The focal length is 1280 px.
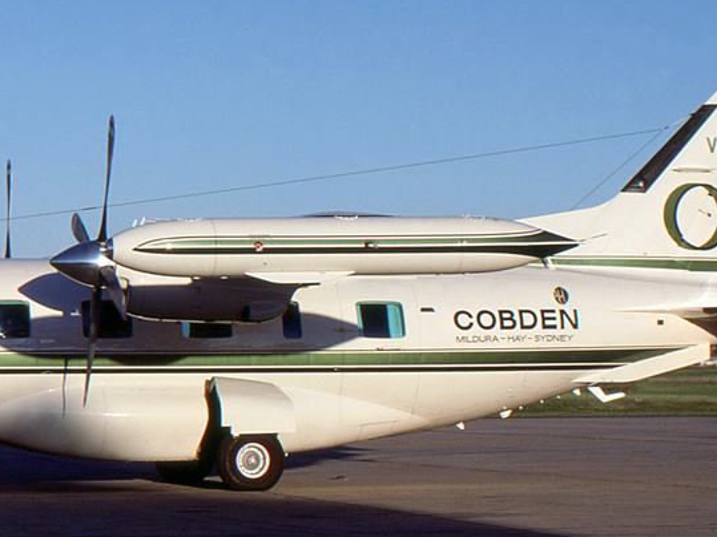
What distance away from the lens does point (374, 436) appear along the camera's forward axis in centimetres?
1842

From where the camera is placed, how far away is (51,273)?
56.9 ft

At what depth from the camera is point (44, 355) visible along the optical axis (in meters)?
16.7

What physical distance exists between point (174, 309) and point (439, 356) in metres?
4.20

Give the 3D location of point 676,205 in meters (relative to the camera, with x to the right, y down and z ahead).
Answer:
(4.82, -0.95, 20.11)

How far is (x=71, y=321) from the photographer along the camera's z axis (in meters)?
16.9

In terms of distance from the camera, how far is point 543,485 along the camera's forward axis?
60.2 ft

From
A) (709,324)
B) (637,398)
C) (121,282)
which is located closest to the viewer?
(121,282)

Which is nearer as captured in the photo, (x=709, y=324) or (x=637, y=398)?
(x=709, y=324)

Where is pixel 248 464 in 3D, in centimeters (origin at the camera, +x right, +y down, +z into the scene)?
(-147, 261, 1693)

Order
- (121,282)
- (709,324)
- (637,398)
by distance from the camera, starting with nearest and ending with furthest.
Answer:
1. (121,282)
2. (709,324)
3. (637,398)

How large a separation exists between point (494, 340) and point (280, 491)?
384 centimetres

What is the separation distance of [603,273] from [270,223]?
21.5 feet

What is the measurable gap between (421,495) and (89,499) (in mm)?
4354

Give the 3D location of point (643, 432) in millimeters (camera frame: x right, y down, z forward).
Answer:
(6835, 3974, 31560)

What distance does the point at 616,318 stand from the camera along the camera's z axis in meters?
19.1

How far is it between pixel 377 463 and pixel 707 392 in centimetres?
4467

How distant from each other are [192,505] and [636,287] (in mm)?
7741

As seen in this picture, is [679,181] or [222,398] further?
[679,181]

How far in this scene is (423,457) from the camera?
2413cm

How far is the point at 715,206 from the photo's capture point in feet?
66.1

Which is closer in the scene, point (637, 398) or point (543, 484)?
point (543, 484)

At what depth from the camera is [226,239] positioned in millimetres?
15141
